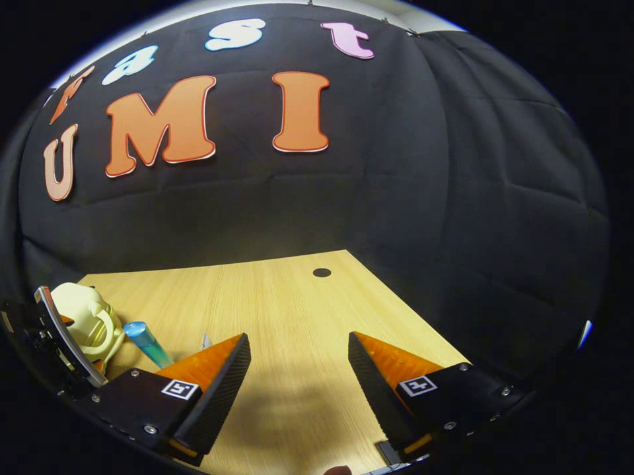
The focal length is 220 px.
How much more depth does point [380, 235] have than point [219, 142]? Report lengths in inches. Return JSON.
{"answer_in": 13.0}
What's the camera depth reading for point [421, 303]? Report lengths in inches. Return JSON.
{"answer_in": 33.7}
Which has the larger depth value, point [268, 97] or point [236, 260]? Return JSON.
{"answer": "point [236, 260]"}
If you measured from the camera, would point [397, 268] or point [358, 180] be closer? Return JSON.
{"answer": "point [358, 180]"}
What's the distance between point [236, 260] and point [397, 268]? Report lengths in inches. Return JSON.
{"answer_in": 25.6}
